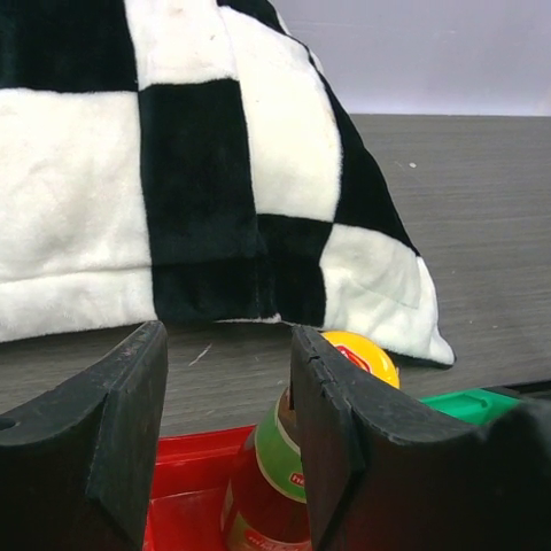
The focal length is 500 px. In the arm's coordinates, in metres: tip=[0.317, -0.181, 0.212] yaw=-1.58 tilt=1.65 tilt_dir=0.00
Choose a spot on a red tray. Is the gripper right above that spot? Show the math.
Red tray: pixel (186, 463)
Spot straight below the gripper: (183, 539)
Offset right in the picture ≈ -0.002 m
Offset up in the picture ≈ 0.028 m
Picture right, in the arm's axes = (cos(yaw), sin(yaw)) = (cos(-1.58), sin(-1.58)) = (-0.009, -1.000)
Picture up, in the arm's axes = (-sin(yaw), cos(yaw)) = (1.000, -0.009)
Move = offset right * picture right + offset up * picture up = -0.002 * (-0.009, -1.000) + 0.028 * (1.000, -0.009) = (0.028, 0.002) m
New position = tip + move = (0.317, -0.181) + (0.028, 0.002) = (0.345, -0.179) m
Distance to move = sqrt(0.028^2 + 0.002^2) = 0.028 m
Lined up (within 0.02 m)? 0.028 >= 0.02, so no
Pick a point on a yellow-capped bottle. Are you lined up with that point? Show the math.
Yellow-capped bottle: pixel (261, 482)
Spot straight below the gripper: (183, 539)
Offset right in the picture ≈ 0.024 m
Offset up in the picture ≈ -0.012 m (measured in the arm's xy plane; from this camera angle, the point appears above the landing spot)
Picture right, in the arm's axes = (cos(yaw), sin(yaw)) = (cos(-1.58), sin(-1.58)) = (-0.009, -1.000)
Picture up, in the arm's axes = (-sin(yaw), cos(yaw)) = (1.000, -0.009)
Move = offset right * picture right + offset up * picture up = 0.024 * (-0.009, -1.000) + (-0.012) * (1.000, -0.009) = (-0.012, -0.024) m
New position = tip + move = (0.317, -0.181) + (-0.012, -0.024) = (0.305, -0.205) m
Distance to move = sqrt((-0.012)^2 + (-0.024)^2) = 0.027 m
Lined up (within 0.02 m)? 0.027 >= 0.02, so no
